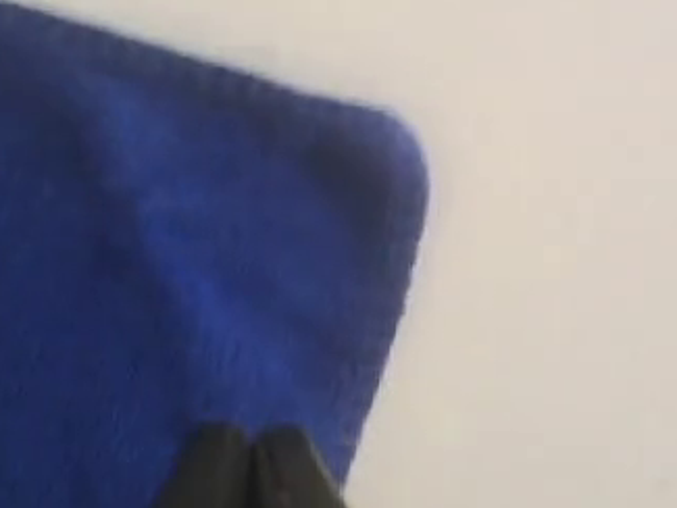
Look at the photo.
(1) Give the depth of the point at [113, 365] relative to the camera.
1) 29.1 cm 2) 19.8 cm 3) 42.8 cm
Solution: 2) 19.8 cm
(2) How far does the point at [61, 459] lie from the point of view of this shot?
1) 19.9 cm 2) 10.6 cm
Solution: 1) 19.9 cm
(3) Is the point at [384, 225] less than 40 cm from the camera?
1) No 2) Yes
Solution: 2) Yes
(4) At what distance from the camera does the point at [667, 250] appear?
1) 20.8 cm 2) 41.0 cm
Solution: 1) 20.8 cm
(5) I'd like the distance from the camera to the point at [617, 117].
1) 20.4 cm 2) 13.1 cm 3) 8.4 cm 4) 5.4 cm
Solution: 1) 20.4 cm
